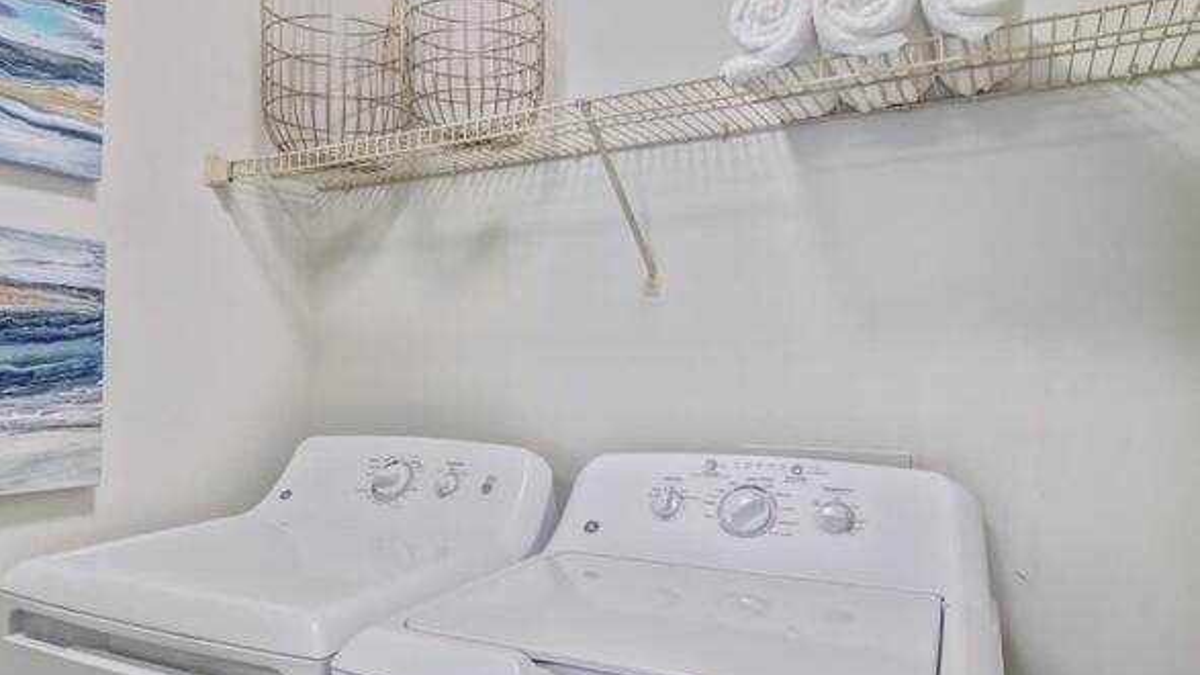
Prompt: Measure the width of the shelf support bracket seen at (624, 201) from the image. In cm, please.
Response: About 2.2 cm

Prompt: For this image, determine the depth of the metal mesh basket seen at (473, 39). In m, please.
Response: About 1.984 m

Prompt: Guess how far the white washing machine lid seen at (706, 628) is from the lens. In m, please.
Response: About 1.203 m

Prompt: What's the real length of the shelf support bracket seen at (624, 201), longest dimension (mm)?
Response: About 351 mm

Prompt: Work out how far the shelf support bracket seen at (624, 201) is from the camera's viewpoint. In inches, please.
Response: About 67.3 in

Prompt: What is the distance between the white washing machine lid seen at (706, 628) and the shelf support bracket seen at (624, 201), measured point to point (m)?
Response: About 0.765 m

